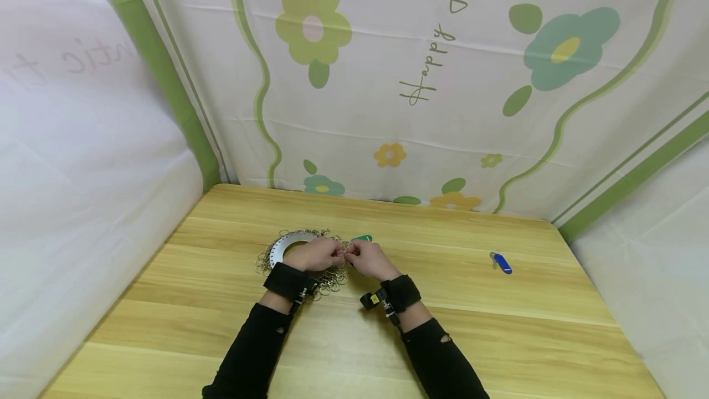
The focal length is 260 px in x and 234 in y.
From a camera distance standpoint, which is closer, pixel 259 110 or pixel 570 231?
pixel 259 110

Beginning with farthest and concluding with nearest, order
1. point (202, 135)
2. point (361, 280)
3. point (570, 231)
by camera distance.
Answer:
point (570, 231), point (202, 135), point (361, 280)

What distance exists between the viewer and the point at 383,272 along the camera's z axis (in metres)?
0.455

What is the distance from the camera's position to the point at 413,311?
425 millimetres

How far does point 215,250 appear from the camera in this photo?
587 mm

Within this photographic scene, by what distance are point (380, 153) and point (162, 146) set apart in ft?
1.482

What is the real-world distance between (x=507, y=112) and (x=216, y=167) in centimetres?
73.0

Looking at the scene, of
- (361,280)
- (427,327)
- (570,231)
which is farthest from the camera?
(570,231)

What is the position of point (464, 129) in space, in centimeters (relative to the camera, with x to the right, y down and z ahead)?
(23.3, -16.5, 54.7)

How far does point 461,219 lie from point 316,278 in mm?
435

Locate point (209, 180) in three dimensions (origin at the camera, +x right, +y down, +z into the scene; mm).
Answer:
(-404, -59, 713)

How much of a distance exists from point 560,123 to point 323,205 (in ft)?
1.881

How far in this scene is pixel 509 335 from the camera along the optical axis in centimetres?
49.1

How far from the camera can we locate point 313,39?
42.8cm

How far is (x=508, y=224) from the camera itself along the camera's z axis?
71.4 centimetres

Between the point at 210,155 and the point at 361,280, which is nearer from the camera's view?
the point at 361,280

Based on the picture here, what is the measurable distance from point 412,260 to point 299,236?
280 millimetres

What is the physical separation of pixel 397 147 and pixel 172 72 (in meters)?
0.487

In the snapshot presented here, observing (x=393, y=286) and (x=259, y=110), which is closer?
(x=393, y=286)

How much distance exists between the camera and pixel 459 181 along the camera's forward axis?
2.199 ft

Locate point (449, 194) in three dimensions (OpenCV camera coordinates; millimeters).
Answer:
(262, -15, 709)

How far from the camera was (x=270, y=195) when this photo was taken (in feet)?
2.407

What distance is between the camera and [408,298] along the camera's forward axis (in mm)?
427
